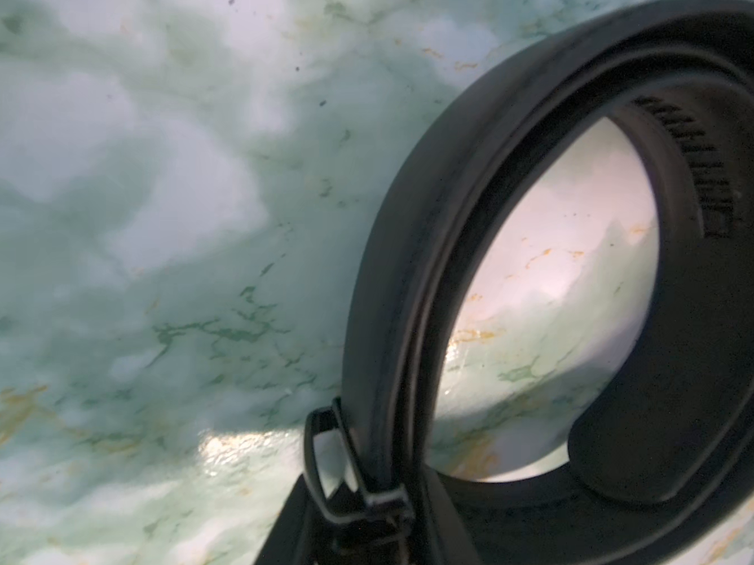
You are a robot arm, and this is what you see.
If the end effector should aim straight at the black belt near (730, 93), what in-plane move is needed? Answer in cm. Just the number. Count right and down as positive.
8.1, -8.4
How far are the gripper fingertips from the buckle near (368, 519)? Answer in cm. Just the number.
2.2
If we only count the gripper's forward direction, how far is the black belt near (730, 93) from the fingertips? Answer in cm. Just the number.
2.8
